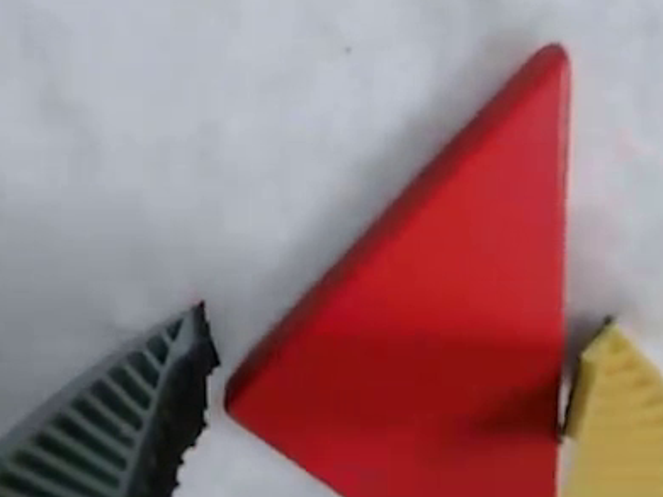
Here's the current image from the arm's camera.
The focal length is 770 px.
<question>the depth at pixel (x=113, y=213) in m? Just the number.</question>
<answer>0.110</answer>
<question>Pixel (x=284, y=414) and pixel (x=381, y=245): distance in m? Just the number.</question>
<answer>0.031</answer>
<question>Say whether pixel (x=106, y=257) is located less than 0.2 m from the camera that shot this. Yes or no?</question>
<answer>yes</answer>
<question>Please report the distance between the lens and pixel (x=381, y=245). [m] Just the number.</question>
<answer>0.108</answer>
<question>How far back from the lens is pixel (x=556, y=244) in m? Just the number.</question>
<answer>0.109</answer>
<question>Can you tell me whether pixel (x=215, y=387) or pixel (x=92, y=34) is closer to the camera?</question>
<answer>pixel (x=92, y=34)</answer>
